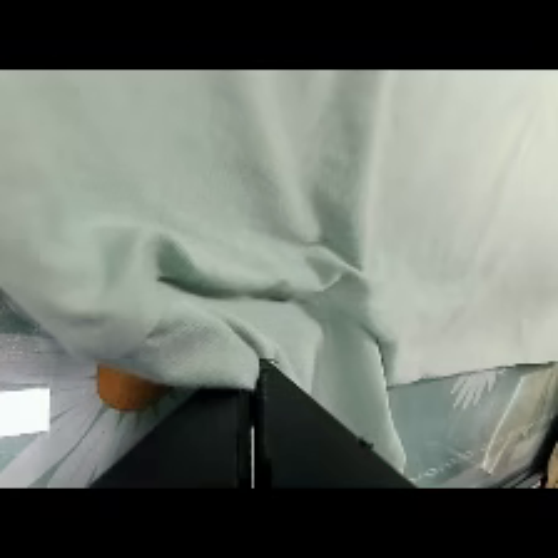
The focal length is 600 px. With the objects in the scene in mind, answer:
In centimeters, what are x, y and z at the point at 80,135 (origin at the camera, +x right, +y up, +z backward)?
(-4.3, 3.7, -14.3)

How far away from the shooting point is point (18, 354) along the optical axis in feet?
0.508

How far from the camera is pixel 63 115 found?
0.453ft

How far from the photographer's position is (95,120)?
0.473 feet

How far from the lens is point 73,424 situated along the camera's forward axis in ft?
0.574

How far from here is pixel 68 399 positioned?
0.170 meters

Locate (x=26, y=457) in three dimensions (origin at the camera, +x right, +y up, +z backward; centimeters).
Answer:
(-6.6, -4.7, -16.8)

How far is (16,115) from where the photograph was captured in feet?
0.428

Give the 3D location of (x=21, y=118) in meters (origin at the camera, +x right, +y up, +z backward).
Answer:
(-0.053, 0.038, -0.132)

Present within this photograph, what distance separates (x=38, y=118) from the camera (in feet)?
0.440

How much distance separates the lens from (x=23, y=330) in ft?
0.503

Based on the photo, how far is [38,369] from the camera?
16.0cm
